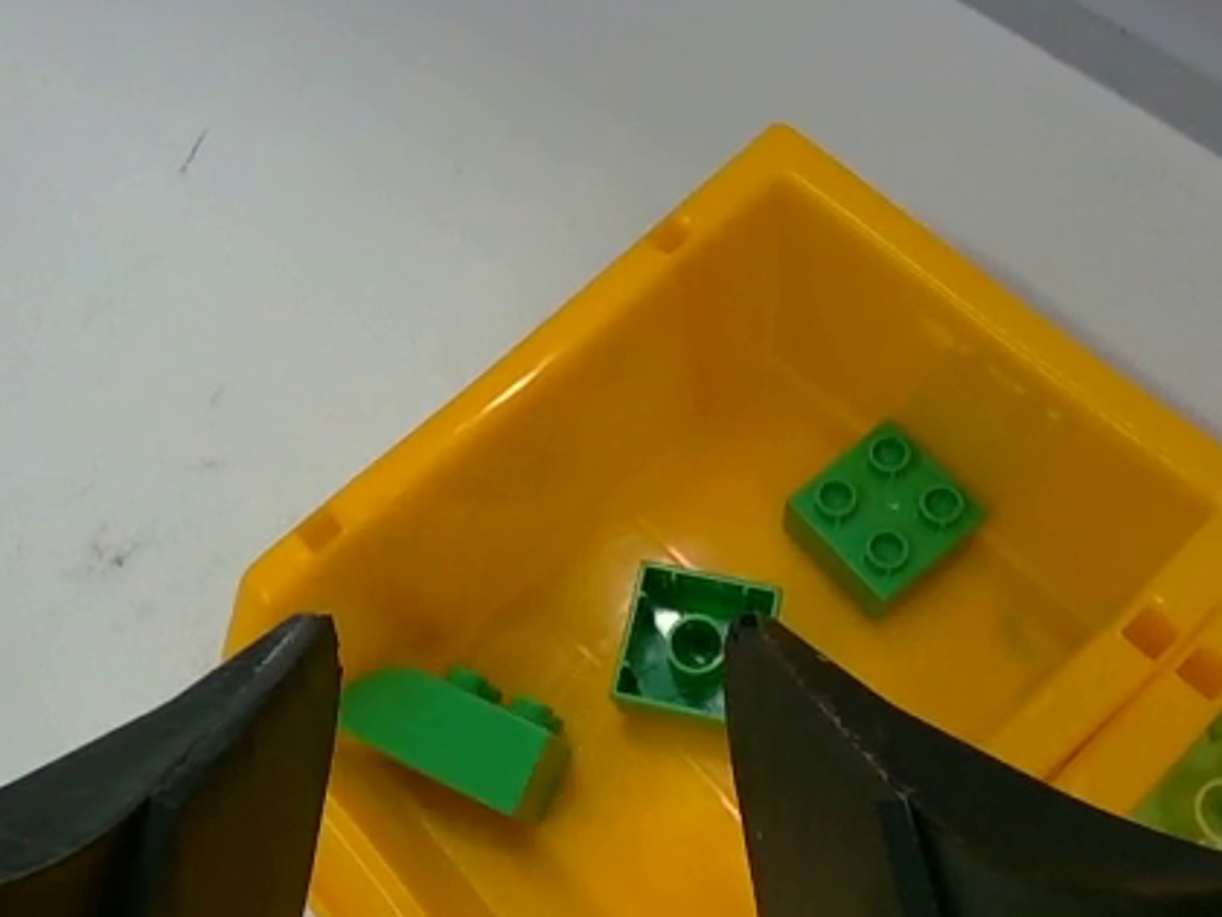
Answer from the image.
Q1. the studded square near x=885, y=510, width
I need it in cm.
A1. 3.4 cm.

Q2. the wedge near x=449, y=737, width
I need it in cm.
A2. 2.5 cm.

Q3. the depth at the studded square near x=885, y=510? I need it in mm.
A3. 254 mm.

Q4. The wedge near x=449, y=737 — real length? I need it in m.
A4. 0.049 m.

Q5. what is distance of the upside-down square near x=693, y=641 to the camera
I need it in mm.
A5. 252 mm.

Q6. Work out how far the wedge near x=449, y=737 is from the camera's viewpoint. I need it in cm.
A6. 23.9 cm.

